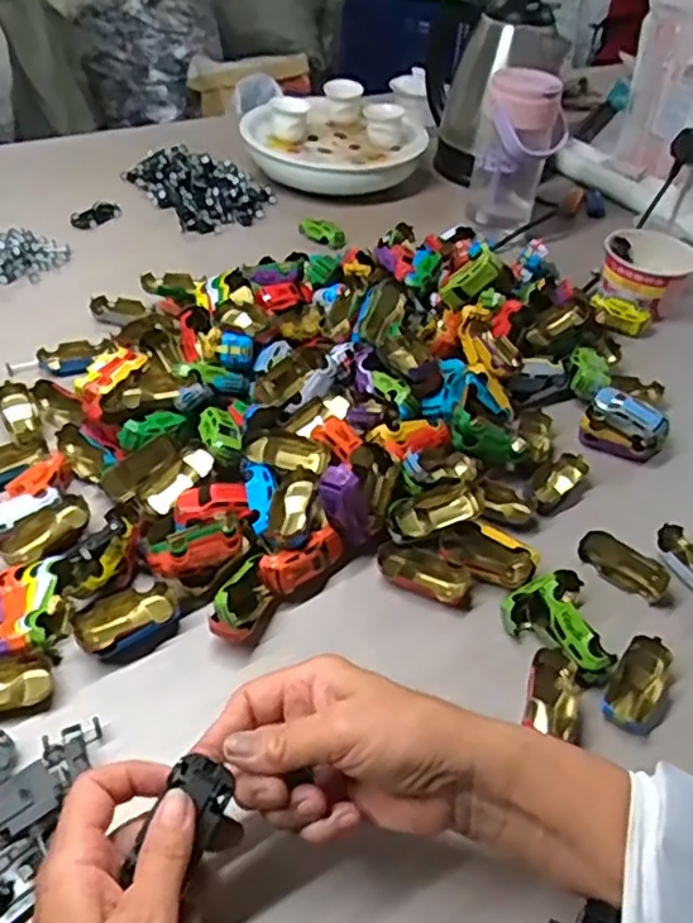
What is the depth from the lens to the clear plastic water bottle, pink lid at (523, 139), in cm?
85.2
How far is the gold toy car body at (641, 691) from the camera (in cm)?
46.2
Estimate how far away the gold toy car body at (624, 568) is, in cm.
53.1
